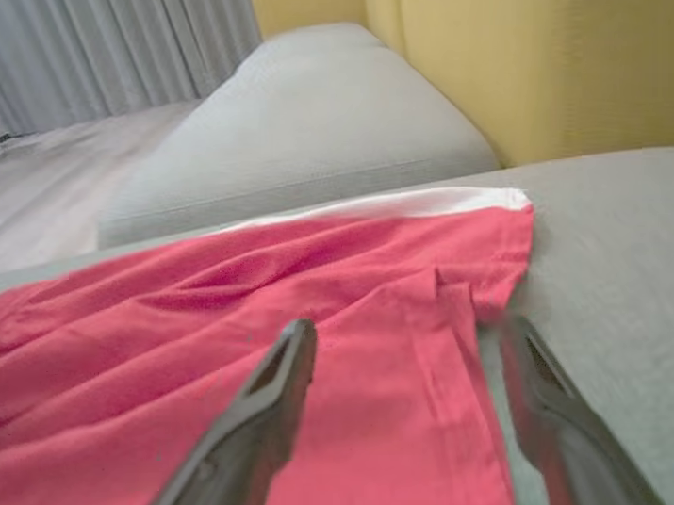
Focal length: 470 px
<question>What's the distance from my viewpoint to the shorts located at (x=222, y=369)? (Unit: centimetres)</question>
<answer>Around 19.0 cm</answer>
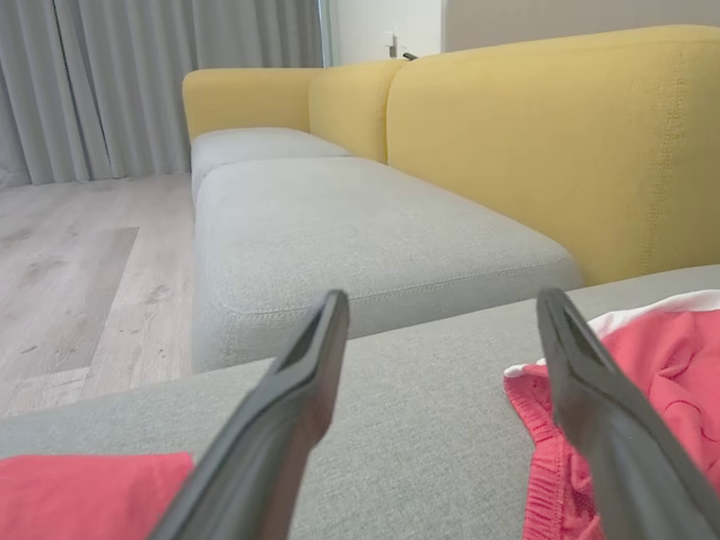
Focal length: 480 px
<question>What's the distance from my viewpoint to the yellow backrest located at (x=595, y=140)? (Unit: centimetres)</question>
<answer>Around 70.9 cm</answer>
